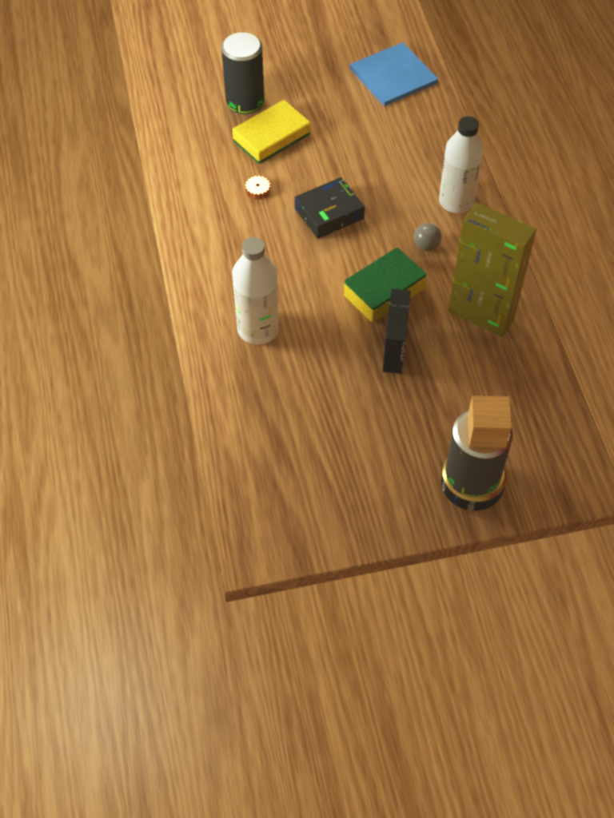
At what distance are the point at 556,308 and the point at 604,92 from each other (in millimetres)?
797

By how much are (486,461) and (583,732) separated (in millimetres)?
1059

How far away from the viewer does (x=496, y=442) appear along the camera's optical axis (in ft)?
4.603

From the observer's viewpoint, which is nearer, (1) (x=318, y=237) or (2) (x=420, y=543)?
(2) (x=420, y=543)

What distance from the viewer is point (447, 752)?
2.229 metres

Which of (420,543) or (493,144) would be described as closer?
(420,543)

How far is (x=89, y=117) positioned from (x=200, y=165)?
1434 millimetres

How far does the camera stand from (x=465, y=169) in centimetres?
173.3

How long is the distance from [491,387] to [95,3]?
91.91 inches

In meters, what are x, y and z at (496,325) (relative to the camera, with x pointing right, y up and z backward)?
(0.275, 0.121, -1.669)

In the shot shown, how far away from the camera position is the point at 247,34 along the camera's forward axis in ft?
6.103

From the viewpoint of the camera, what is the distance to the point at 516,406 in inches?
63.71

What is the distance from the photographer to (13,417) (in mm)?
2647

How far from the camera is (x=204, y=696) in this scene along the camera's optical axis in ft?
7.514

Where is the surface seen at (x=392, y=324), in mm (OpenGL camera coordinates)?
(118, 117, -1595)

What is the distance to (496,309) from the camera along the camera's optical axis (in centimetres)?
164.1

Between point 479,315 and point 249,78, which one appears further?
point 249,78
